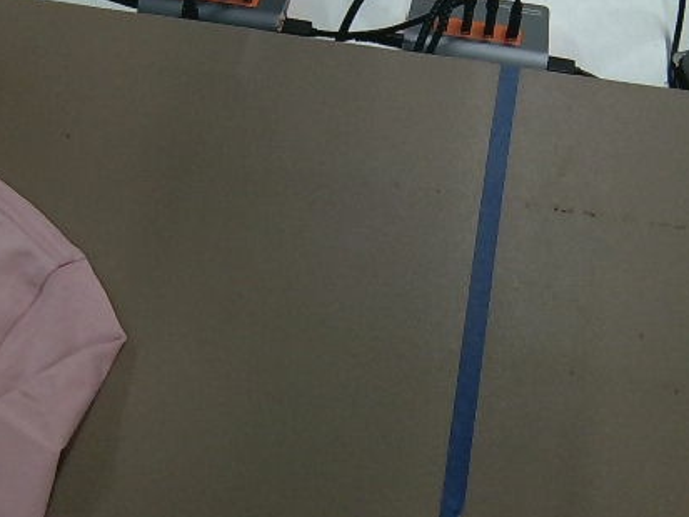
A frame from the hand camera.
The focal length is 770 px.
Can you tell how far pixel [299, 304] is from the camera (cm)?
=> 36.0
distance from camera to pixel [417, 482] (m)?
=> 0.333
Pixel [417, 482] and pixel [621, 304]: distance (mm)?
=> 126
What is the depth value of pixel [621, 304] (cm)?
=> 35.8
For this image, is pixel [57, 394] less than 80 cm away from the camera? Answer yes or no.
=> yes
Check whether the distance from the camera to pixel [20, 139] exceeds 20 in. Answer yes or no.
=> no
